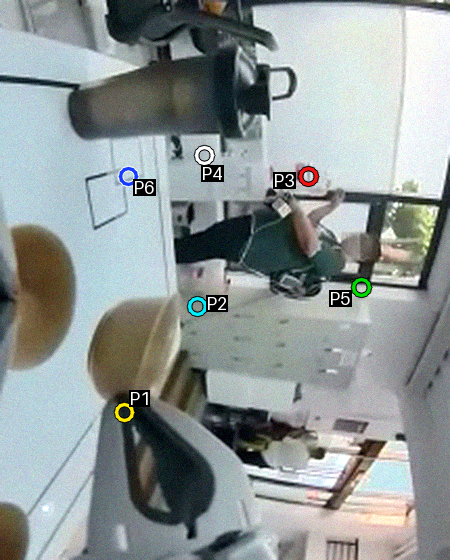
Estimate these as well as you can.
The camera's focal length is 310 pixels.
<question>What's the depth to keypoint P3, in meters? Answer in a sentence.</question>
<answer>Judging by eye, keypoint P3 is 2.35 metres from the camera.</answer>
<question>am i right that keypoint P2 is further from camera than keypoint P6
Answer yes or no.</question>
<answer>Yes</answer>
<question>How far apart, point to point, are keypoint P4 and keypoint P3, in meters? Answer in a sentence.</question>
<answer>The Euclidean distance from keypoint P4 to keypoint P3 measures 0.93 metres.</answer>
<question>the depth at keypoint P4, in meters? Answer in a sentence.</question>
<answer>From where the picture was taken, keypoint P4 is about 2.67 metres away.</answer>
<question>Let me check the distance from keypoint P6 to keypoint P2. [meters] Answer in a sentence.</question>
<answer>The distance separating keypoint P6 and keypoint P2 is roughly 2.63 metres.</answer>
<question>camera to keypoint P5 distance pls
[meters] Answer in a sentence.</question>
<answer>Keypoint P5 appears at a camera distance of 3.24 metres.</answer>
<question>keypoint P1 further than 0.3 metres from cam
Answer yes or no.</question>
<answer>No</answer>
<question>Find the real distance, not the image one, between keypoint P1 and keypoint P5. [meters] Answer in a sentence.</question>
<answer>The Euclidean distance from keypoint P1 to keypoint P5 measures 3.39 metres.</answer>
